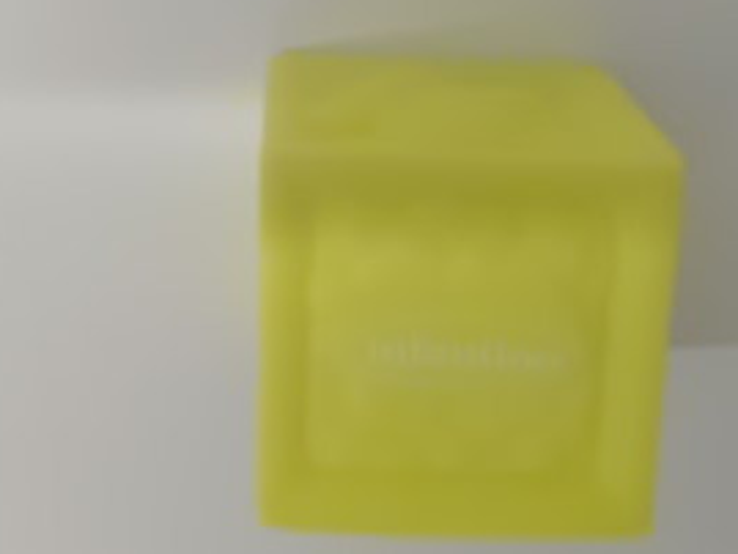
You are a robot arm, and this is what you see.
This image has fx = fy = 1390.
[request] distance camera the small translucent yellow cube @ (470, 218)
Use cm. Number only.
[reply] 17.8
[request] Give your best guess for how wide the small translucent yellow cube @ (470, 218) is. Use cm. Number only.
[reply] 5.3
